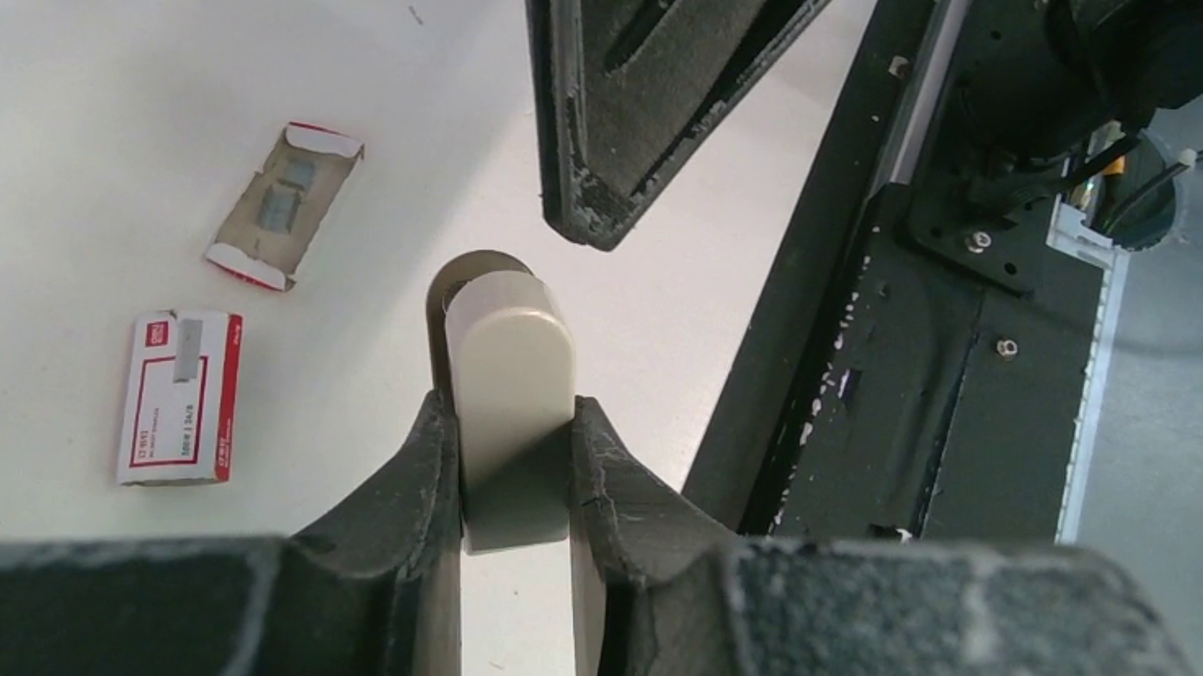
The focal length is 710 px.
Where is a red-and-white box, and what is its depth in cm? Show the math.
Pixel: (183, 366)
Edges: (172, 483), (187, 311)
Apparent size = √((187 − 172)² + (483 − 311)²) = 173 px
Real size ≈ 6.8 cm
Depth = focal length × real size / apparent size = 710 × 6.8 / 173 = 27.9 cm
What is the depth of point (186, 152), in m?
0.322
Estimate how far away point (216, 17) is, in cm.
34.7
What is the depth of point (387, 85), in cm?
34.6
